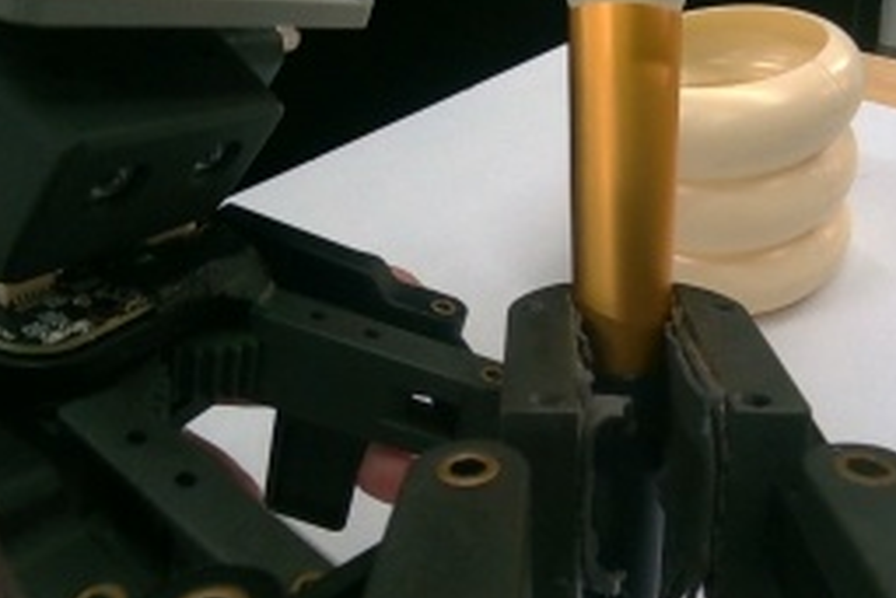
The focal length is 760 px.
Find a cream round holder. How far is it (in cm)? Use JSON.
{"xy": [792, 134], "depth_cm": 25.7}
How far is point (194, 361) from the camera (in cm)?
13.3
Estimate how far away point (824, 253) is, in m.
0.299
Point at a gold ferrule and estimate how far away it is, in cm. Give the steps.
Location: (621, 33)
Endpoints: (626, 5), (626, 375)
Size in pixels = 375 − 5 = 370 px
True size ≈ 4.3 cm
Distance = focal length × true size / size in pixels = 760 × 4.3 / 370 = 8.8 cm
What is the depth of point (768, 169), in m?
0.265
